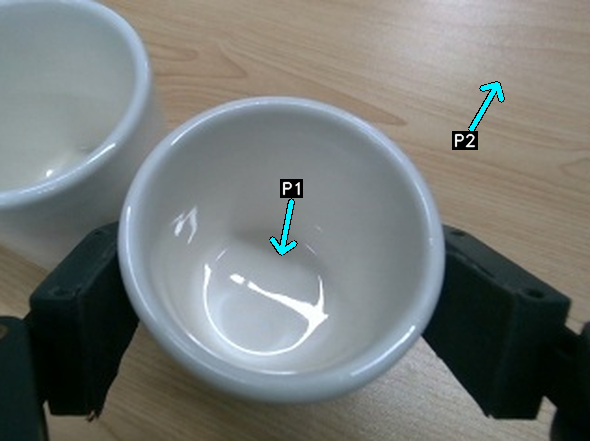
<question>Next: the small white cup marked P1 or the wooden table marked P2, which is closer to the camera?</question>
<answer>The small white cup.</answer>
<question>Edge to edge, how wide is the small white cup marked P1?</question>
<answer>0.055 m.</answer>
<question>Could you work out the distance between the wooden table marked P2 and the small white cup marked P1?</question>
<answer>0.146 m.</answer>
